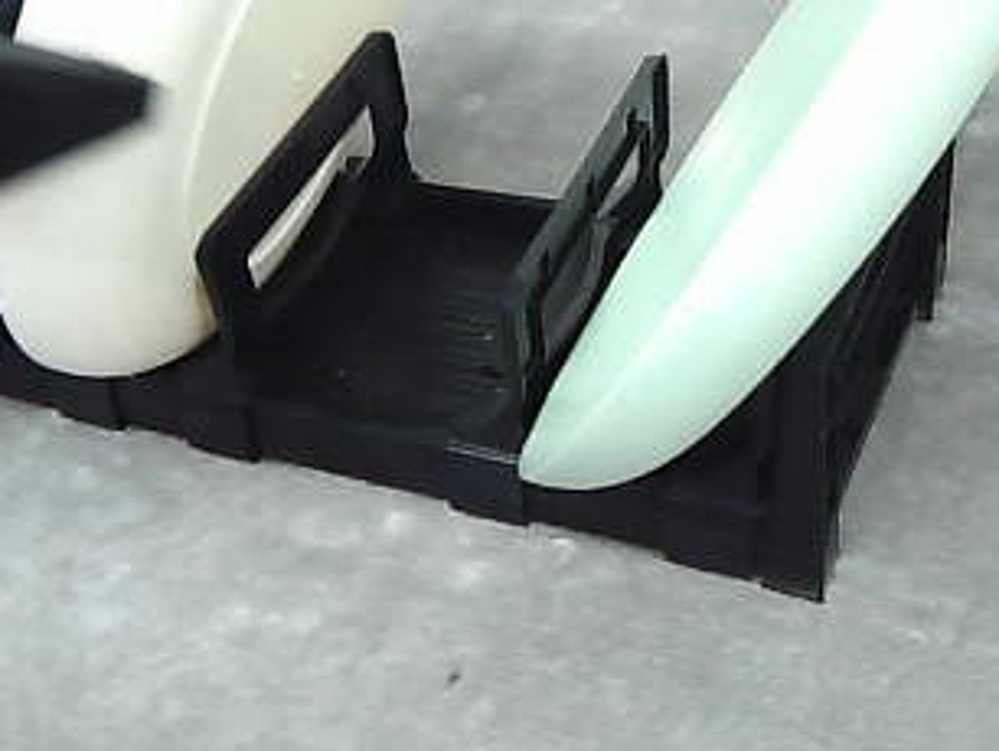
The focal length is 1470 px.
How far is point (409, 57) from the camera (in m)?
0.558
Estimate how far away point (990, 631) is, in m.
0.348
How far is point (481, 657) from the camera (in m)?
0.372
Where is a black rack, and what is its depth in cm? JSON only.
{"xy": [396, 360], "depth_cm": 44.2}
